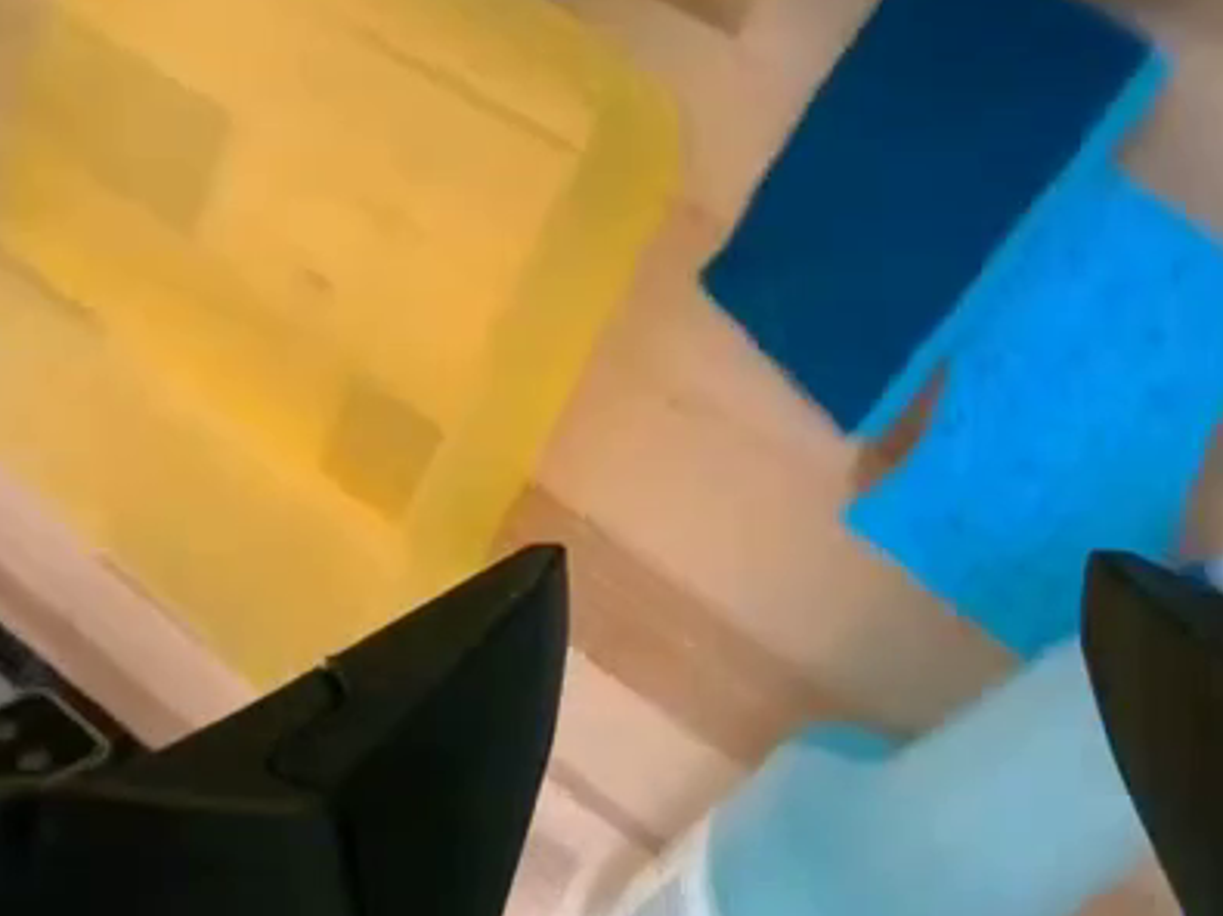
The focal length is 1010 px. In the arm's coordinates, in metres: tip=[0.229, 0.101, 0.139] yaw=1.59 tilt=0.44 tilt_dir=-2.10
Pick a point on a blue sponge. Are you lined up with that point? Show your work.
Blue sponge: pixel (1137, 323)
Where the gripper would land: (998, 425)
Gap right in the picture: about 0.028 m
Gap up in the picture: about 0.024 m
Picture right, in the arm's axes = (cos(yaw), sin(yaw)) = (cos(1.59), sin(1.59)) = (-0.019, 1.000)
Picture up, in the arm's axes = (-sin(yaw), cos(yaw)) = (-1.000, -0.019)
Move = gap right * picture right + gap up * picture up = 0.028 * (-0.019, 1.000) + 0.024 * (-1.000, -0.019) = (-0.025, 0.028) m
Goal = tip + move = (0.229, 0.101) + (-0.025, 0.028) = (0.204, 0.129) m
Distance to move = sqrt((-0.025)^2 + 0.028^2) = 0.038 m
Lined up (within 0.02 m)? 0.038 >= 0.02, so no
